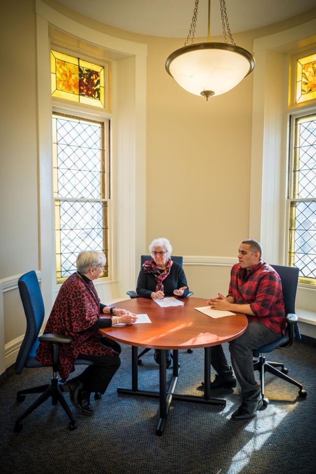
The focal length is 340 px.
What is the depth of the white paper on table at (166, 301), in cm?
294.5
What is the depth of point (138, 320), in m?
2.486
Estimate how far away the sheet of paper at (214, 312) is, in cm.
264.1
